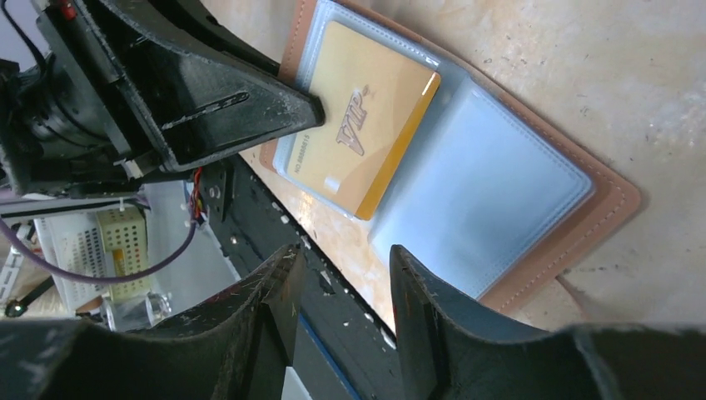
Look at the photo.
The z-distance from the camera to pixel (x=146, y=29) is 6.1 inches.
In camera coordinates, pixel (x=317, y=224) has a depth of 10.0 inches.
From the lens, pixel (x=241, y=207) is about 13.7 inches away.
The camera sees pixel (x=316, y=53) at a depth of 6.3 inches.
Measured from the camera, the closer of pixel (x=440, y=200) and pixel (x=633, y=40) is pixel (x=633, y=40).
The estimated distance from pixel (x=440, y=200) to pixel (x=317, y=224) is 4.5 inches.
